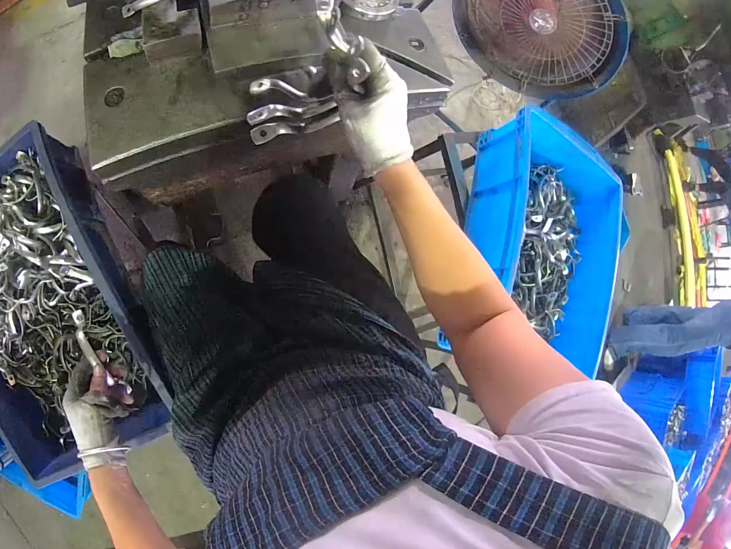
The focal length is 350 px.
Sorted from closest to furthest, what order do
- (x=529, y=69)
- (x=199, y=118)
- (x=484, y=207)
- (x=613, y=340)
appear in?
(x=199, y=118)
(x=484, y=207)
(x=529, y=69)
(x=613, y=340)

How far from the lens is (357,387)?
37.4cm

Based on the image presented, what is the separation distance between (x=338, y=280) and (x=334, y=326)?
0.116 metres

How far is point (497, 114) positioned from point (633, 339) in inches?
55.00

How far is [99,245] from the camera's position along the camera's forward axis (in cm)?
46.4

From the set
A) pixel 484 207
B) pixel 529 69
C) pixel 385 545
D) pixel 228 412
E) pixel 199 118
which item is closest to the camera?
pixel 385 545

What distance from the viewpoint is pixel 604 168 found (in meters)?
0.614

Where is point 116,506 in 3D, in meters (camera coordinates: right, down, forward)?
(-0.248, 0.240, 0.234)

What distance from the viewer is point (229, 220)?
3.341 feet

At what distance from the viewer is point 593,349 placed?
2.089ft

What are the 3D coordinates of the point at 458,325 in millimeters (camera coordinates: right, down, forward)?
(93, 50, 340)

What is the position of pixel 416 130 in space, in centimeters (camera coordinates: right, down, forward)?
(20.5, -55.8, 129.0)

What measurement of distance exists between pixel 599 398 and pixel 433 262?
0.193 metres

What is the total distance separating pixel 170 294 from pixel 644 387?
2004 millimetres

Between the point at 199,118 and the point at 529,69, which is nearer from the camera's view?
the point at 199,118

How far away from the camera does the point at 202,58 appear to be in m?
0.292

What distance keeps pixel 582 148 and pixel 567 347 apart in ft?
1.379

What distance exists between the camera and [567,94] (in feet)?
2.574

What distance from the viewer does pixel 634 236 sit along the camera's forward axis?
1.648 metres

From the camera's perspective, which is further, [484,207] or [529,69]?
[529,69]

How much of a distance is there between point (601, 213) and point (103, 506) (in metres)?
1.009

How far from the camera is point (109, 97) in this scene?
10.23 inches

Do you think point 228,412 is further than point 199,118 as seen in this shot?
Yes
